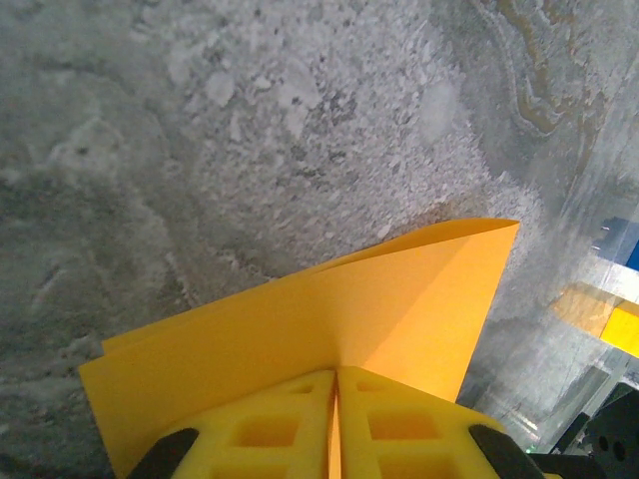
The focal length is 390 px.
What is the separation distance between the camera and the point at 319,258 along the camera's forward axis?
0.244 ft

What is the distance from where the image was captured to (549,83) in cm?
10.6

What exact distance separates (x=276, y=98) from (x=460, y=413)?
59 mm

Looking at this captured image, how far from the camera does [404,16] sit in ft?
0.214

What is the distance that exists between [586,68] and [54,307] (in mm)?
145

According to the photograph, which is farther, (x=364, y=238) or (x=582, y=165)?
(x=582, y=165)

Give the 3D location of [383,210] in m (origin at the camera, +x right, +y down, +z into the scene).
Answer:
(0.012, -0.006, 0.081)

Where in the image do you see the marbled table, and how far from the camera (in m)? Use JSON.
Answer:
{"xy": [201, 150], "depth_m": 0.052}

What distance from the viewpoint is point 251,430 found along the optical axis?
0.070m

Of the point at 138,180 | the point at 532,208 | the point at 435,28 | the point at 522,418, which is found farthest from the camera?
the point at 522,418

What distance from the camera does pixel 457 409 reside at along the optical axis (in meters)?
0.068

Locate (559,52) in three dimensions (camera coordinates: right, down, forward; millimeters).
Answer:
(63, -50, 103)

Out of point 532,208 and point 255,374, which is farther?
point 532,208

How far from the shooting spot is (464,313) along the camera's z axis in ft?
0.387

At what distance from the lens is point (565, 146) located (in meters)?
0.129

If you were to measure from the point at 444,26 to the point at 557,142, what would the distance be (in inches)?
2.92

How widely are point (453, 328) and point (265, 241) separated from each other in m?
0.076

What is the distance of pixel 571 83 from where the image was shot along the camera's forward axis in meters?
0.114
